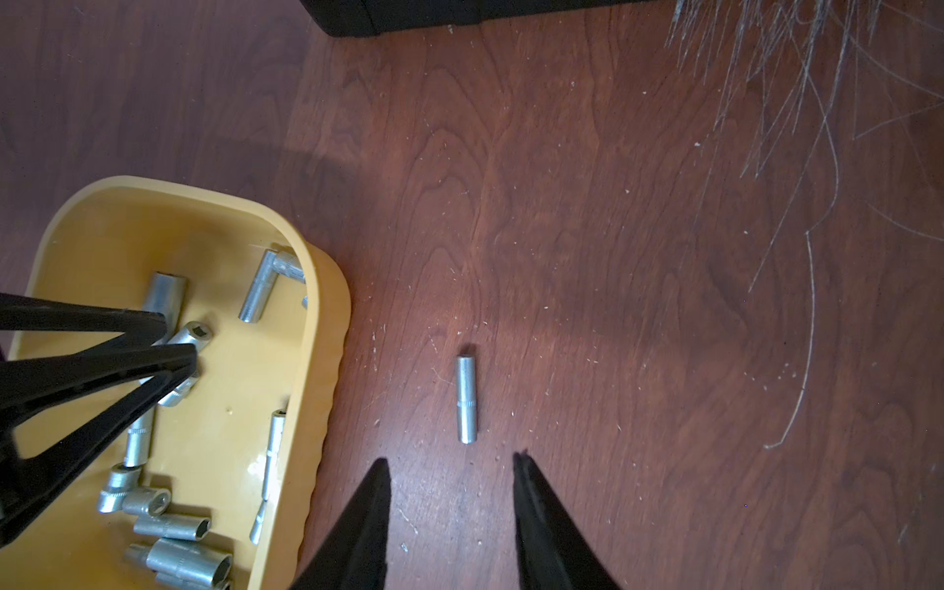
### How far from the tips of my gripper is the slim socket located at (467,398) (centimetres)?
9.8 cm

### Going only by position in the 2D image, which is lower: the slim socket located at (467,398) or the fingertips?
the fingertips

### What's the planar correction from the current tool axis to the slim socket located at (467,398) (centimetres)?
right by 0.3 cm; down by 5.0 cm

